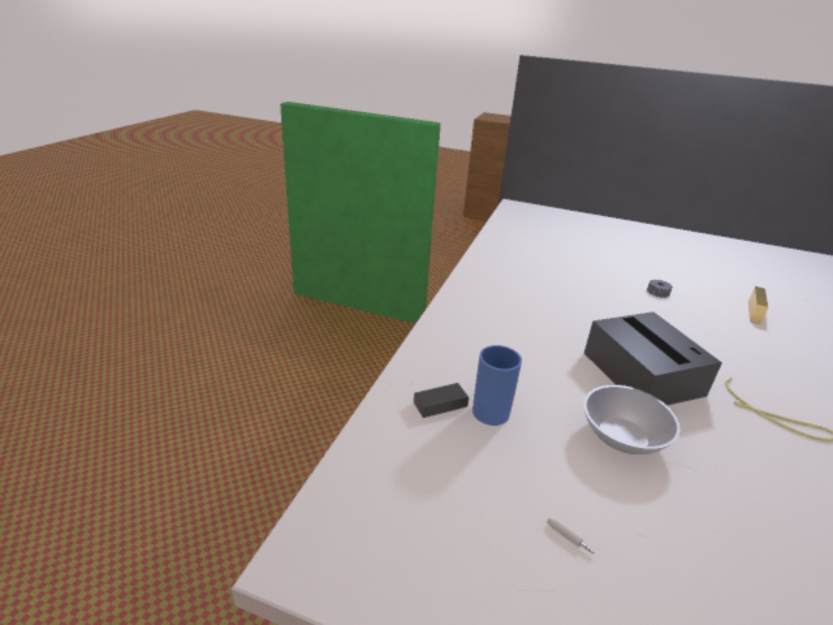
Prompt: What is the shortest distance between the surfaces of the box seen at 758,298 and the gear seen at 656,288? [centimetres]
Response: 12.9

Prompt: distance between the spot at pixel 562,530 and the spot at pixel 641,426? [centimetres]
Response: 20.5

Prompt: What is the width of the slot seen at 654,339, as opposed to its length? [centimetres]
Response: 2.2

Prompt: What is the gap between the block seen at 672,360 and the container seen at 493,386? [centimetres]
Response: 16.8

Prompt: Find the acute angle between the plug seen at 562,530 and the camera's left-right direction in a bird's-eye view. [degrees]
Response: 43

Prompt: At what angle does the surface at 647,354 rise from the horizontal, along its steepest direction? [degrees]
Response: 0

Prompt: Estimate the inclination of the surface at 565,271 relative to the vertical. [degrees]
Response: 90

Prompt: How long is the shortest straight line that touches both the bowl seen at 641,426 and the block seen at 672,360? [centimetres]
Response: 0.9

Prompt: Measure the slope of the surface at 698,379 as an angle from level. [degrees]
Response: 90

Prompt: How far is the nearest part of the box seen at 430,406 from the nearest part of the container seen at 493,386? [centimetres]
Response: 0.5

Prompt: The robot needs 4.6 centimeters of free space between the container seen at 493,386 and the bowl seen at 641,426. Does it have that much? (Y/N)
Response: Y

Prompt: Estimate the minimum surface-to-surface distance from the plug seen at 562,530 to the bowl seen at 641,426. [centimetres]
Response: 12.0

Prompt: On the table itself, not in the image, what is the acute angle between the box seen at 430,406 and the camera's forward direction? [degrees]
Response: 65

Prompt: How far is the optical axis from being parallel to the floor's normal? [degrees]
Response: 59

